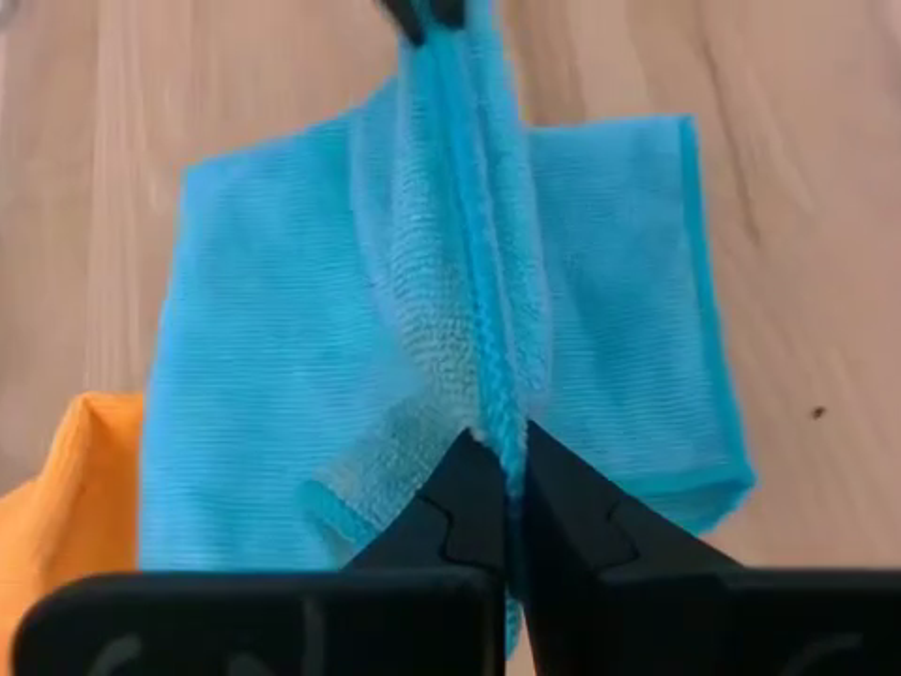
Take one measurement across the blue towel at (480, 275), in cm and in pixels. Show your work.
True span ~ 18.2 cm
Opposite edges: (164, 308), (706, 253)
Span in pixels = sqrt((706 - 164)**2 + (308 - 253)**2) = 545 px
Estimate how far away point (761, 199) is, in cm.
20.6
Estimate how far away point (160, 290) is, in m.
0.233
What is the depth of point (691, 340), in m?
0.185
